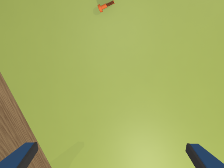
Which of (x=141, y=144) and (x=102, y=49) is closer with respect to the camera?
(x=102, y=49)

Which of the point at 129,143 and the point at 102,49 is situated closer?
the point at 102,49

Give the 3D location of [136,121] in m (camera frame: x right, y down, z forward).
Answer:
(0.038, 0.058, 0.253)

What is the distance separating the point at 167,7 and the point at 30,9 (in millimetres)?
177

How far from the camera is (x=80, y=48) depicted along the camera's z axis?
0.226m

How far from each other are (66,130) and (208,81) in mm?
224

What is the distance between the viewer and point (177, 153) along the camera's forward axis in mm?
266

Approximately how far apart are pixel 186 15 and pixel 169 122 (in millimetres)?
152

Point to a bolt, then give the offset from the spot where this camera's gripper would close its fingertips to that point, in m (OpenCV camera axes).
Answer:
(105, 5), offset (-0.008, -0.143, 0.081)

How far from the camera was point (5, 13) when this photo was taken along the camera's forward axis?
216 millimetres

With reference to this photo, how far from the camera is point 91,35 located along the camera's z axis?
22.0 cm

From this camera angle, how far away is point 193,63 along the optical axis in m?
0.226

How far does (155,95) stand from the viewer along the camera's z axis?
240mm

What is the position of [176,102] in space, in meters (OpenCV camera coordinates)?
(0.095, 0.027, 0.242)

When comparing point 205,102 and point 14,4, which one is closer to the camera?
point 14,4

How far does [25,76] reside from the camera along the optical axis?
0.786 ft

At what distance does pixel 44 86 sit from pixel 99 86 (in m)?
0.081

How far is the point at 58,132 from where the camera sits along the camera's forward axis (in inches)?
10.37
